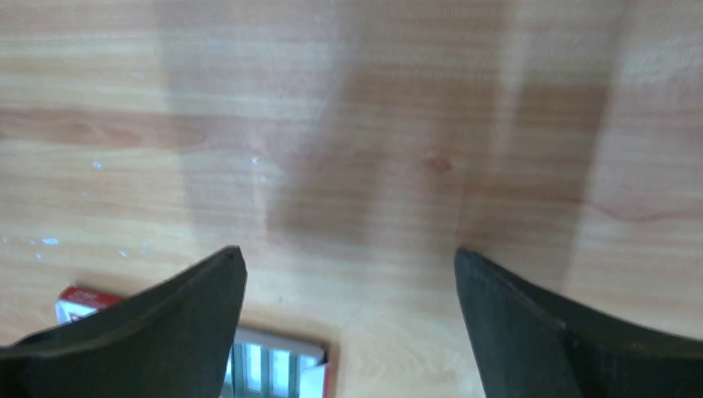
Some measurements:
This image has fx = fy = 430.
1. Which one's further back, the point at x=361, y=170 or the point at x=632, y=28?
the point at x=361, y=170
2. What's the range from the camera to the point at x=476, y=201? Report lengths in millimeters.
approx. 138mm
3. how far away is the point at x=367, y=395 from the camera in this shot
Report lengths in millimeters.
approx. 185mm
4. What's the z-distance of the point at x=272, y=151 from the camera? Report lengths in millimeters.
approx. 150mm
